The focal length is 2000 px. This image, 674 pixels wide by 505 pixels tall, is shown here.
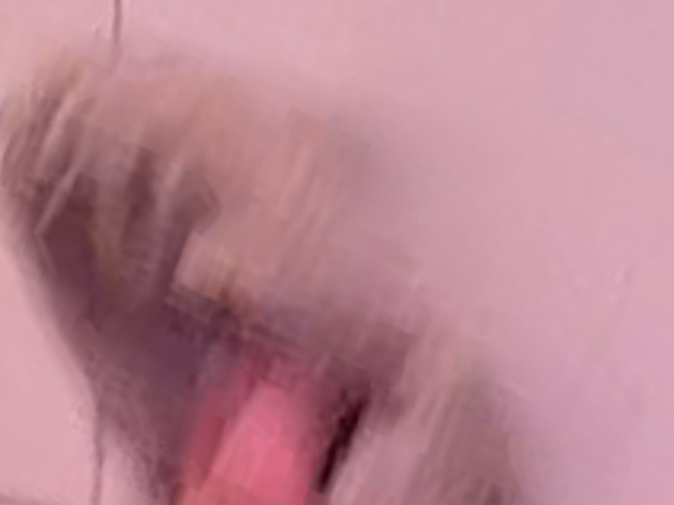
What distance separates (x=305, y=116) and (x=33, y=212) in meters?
0.07

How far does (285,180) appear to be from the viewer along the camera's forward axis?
0.36 m

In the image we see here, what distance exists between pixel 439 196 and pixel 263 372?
0.04 meters

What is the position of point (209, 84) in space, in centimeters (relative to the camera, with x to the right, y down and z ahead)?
(-2.4, -3.1, 37.0)

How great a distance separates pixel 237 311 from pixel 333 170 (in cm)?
3.1

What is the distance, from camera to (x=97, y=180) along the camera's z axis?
393 millimetres

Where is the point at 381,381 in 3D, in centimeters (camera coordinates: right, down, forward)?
(0.8, 2.2, 34.4)

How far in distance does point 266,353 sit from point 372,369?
2.1cm

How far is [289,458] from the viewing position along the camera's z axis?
13.92 inches

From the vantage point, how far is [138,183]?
0.39 metres

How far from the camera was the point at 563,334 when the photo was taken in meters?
0.35

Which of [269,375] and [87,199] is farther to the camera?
[87,199]

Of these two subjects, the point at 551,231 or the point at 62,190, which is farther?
the point at 62,190

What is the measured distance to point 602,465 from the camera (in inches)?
13.59

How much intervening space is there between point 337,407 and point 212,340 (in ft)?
0.11

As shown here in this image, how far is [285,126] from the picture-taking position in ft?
1.19

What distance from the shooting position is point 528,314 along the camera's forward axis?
34.9cm

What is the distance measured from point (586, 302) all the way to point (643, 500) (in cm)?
3.6

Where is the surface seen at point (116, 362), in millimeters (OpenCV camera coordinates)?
(-45, 23, 408)

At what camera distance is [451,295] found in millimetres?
349
